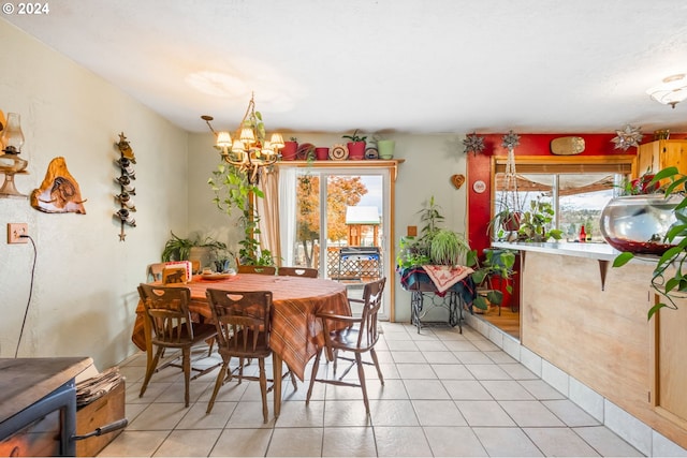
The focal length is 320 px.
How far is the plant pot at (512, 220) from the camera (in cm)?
382.2
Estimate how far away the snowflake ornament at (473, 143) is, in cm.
393.6
